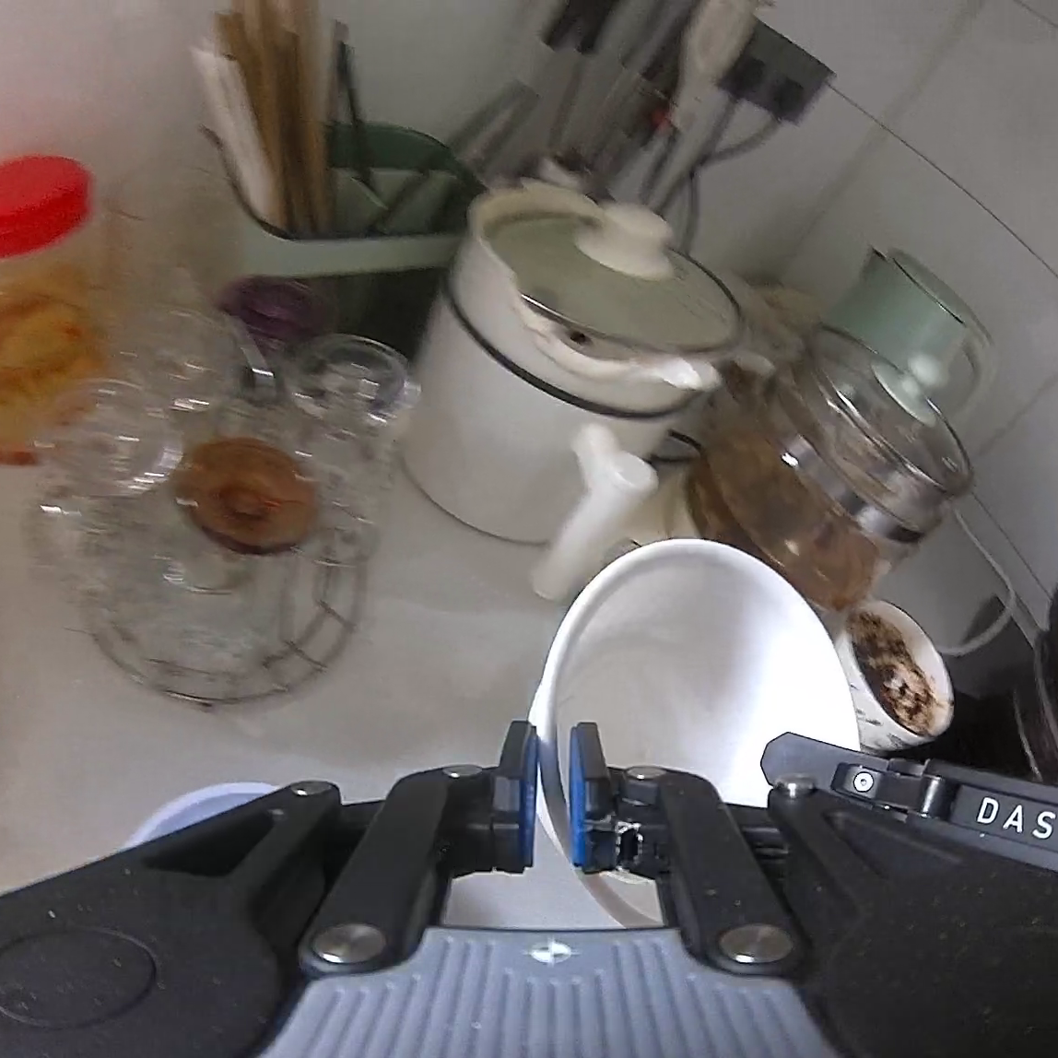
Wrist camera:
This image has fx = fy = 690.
To remove the red-lidded jar from the shot by discarding one half, left or right, which half goes?
A: right B: left
B
Say someone nudges the white bowl at (x=691, y=654) straight away from the middle of the picture. Would it slide left or right?
A: right B: left
A
Starting from the middle of the photo, should the arm slide left or right to touch the white bowl at (x=691, y=654)?
A: left B: right
B
